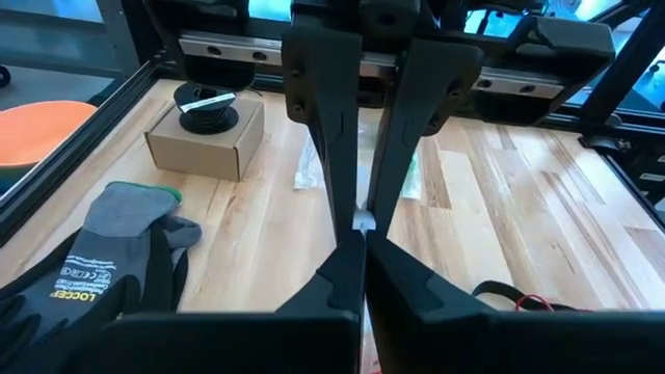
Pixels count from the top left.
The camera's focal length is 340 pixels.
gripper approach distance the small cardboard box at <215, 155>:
273 millimeters.
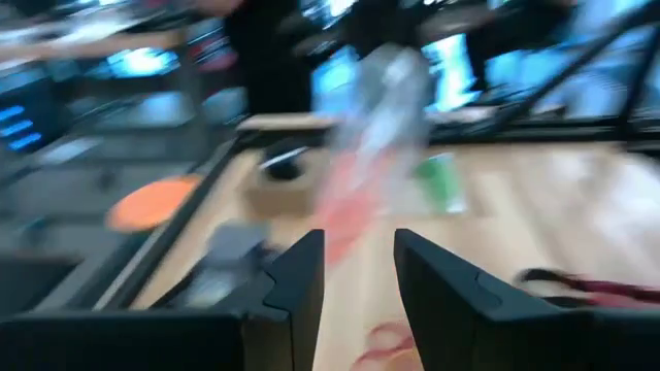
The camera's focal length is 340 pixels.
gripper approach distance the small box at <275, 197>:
364 millimeters.
